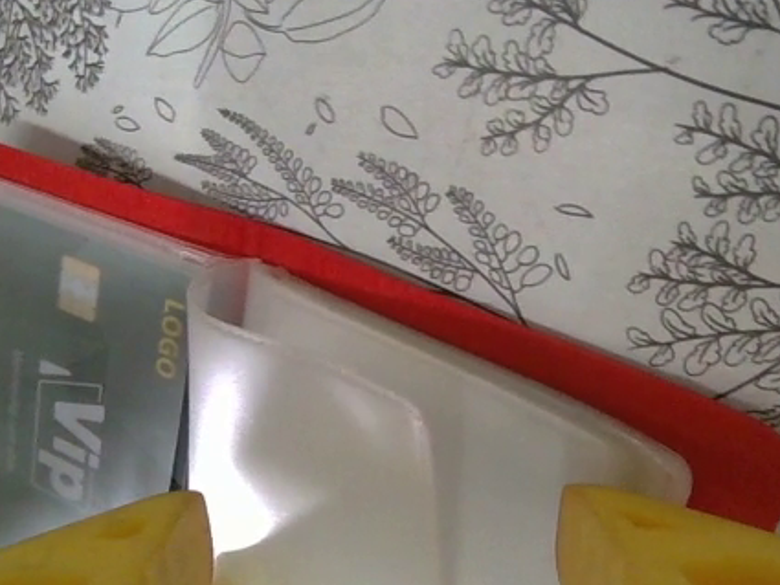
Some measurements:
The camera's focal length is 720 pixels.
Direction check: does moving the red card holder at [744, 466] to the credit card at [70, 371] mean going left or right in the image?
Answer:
left
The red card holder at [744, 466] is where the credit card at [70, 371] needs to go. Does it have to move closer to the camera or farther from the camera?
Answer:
closer
